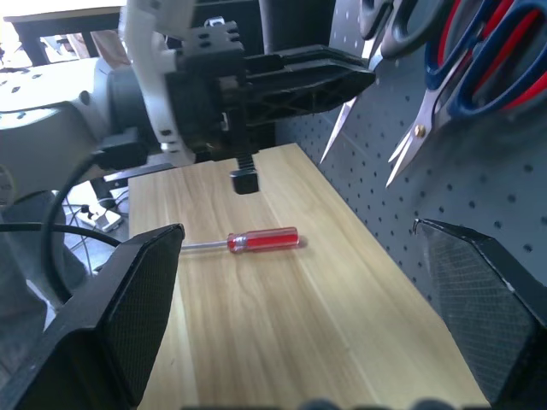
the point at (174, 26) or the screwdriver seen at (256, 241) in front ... The point at (174, 26).
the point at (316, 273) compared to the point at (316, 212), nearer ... The point at (316, 273).
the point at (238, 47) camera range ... 16.4 cm.
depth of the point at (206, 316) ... 34.1 cm.
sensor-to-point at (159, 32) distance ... 15.5 cm.
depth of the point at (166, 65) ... 16.0 cm.
